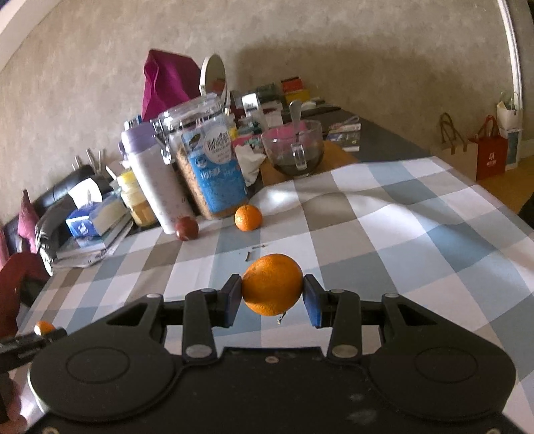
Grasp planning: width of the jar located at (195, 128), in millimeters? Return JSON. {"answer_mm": 86}
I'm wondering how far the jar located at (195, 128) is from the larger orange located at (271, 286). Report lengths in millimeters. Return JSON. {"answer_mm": 271}
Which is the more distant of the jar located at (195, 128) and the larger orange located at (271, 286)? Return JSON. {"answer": "jar"}
